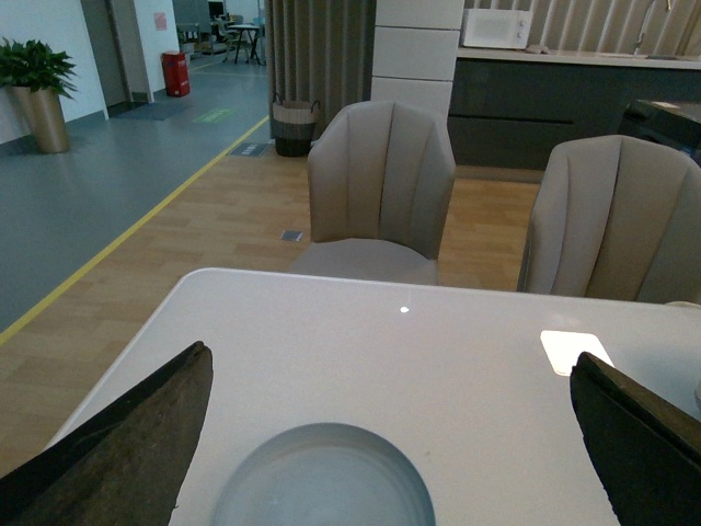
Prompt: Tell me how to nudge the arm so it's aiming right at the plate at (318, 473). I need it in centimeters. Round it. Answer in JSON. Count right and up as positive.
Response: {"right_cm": -4, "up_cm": -33}

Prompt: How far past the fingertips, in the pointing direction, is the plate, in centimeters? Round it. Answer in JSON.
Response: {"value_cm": 20}

